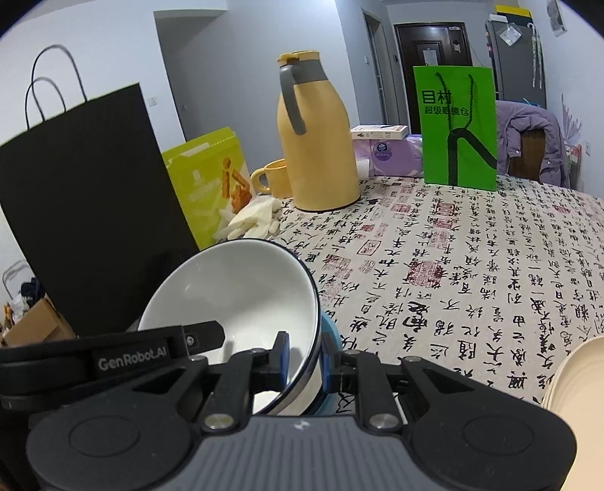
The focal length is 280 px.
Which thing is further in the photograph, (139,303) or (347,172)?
(347,172)

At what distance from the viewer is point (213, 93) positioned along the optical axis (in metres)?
3.152

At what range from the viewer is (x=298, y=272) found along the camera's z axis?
0.143 metres

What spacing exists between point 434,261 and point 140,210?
0.439m

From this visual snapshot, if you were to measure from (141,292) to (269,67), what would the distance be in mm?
3271

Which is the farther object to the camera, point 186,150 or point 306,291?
point 186,150

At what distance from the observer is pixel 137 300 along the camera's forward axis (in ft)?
1.276

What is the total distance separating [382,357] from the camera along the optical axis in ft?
0.849

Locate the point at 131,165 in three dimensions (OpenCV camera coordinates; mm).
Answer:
(-258, -161, 344)

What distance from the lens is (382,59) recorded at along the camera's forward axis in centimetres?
313.6

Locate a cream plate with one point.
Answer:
[577, 382]

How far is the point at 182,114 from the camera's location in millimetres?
3589

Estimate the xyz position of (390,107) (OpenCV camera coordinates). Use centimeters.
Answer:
(131.3, -248.5, 353.5)

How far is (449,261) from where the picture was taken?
353 millimetres

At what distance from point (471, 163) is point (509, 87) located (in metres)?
2.756

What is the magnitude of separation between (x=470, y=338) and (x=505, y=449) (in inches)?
9.82

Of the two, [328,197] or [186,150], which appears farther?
[328,197]

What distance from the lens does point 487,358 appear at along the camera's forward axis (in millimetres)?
223
